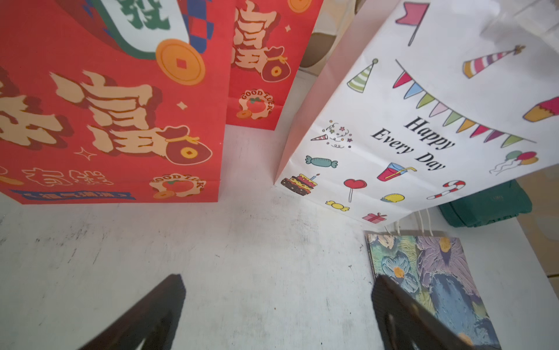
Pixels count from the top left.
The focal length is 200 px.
Q1. State whether the bag @ (113,92) appears left or right of the gripper.
A1. left

Q2. tcp to the bag @ (113,92) along the approach axis, how far
I need it in inches.
A2. 3

Q3. From the end effector's own viewpoint, up or down to point at the bag @ (113,92)?
A3. up

